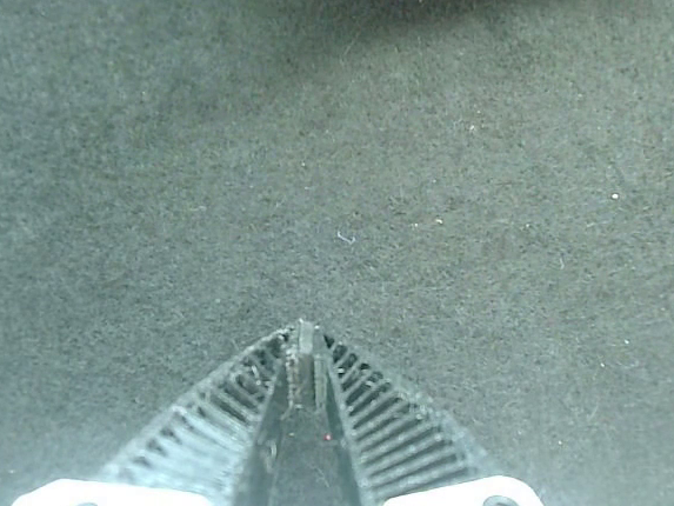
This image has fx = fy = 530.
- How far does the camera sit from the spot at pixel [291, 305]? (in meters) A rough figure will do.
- 0.15 metres or so.
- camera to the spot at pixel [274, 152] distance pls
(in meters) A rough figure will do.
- Approximately 0.16 metres.
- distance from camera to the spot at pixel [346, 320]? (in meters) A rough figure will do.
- Estimated at 0.15 metres.
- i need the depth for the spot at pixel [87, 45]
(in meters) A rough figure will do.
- Maybe 0.15 metres.
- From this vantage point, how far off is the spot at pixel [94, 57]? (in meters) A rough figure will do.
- 0.15 metres or so.
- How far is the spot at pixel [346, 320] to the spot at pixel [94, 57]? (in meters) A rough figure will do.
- 0.10 metres
